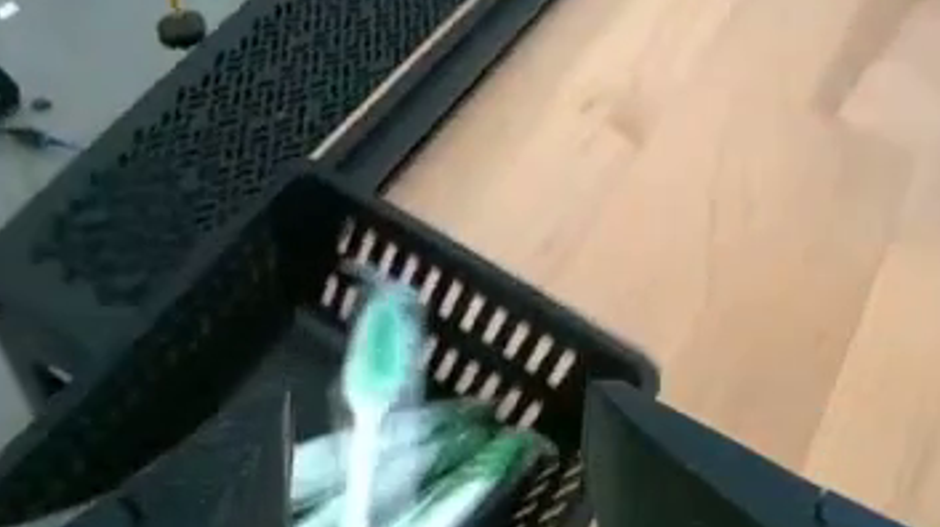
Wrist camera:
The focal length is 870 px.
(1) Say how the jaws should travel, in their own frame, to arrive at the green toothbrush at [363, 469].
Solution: Relative to the gripper's fingertips, the green toothbrush at [363, 469] is positioned 0.8 cm left, 5.6 cm down and 7.2 cm forward.
